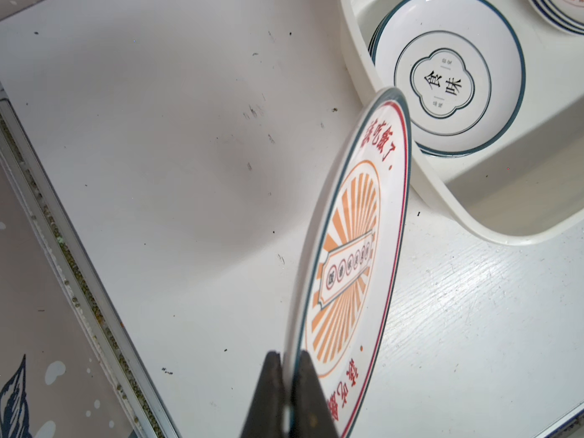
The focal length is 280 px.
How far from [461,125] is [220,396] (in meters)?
0.40

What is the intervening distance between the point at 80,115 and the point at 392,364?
44.9 centimetres

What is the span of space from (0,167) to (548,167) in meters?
0.68

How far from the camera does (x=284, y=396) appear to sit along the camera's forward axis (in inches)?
3.15

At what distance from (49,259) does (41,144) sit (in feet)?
0.44

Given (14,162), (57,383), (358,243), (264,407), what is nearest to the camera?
(264,407)

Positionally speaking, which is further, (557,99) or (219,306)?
(557,99)

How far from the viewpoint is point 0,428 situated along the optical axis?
23.4cm

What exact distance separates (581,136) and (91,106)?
1.962 ft

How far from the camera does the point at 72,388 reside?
30.6 cm

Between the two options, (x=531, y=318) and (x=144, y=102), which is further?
(x=531, y=318)

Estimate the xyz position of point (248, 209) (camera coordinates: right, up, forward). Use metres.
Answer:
(-0.051, 0.011, 0.326)

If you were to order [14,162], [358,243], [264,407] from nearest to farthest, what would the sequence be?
1. [264,407]
2. [358,243]
3. [14,162]

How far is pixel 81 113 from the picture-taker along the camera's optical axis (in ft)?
1.01

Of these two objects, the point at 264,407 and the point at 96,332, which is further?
the point at 96,332

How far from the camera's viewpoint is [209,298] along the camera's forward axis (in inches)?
12.74

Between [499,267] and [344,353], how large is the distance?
287mm

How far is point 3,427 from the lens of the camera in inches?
9.31

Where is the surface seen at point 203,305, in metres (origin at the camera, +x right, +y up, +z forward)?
(-0.100, -0.090, 0.323)

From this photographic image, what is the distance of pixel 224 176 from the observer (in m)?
0.32

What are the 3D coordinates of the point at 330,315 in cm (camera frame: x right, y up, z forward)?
(1.9, -4.6, 14.8)

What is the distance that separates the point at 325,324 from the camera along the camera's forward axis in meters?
0.14

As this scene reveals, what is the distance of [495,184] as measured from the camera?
1.156 ft
